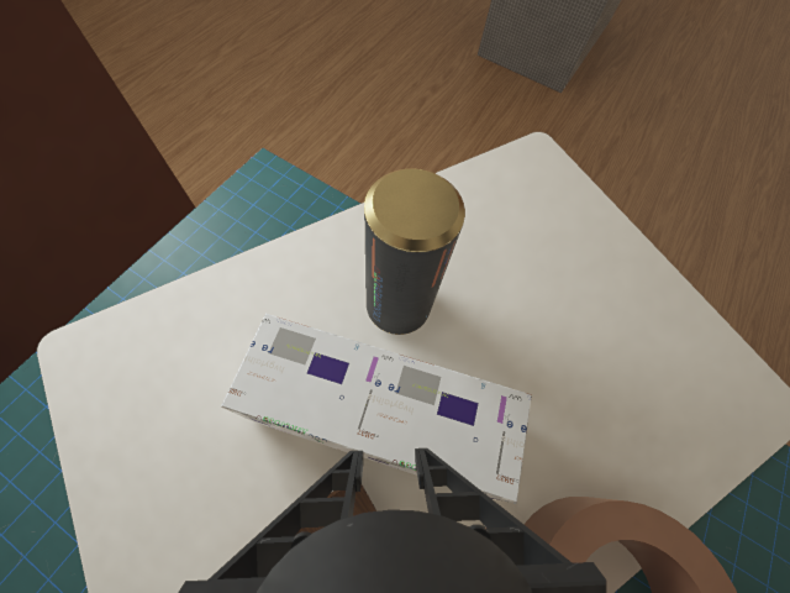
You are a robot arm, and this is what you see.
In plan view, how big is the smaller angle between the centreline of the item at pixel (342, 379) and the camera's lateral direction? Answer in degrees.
17
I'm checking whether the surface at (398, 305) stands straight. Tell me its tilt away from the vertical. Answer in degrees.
0
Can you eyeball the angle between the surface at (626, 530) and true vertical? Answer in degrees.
90
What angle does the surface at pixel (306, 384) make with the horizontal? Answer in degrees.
0
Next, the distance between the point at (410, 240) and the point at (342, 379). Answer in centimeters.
9.1
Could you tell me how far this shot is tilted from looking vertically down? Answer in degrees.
25
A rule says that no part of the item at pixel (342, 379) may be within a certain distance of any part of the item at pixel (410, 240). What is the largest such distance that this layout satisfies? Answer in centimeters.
3.3
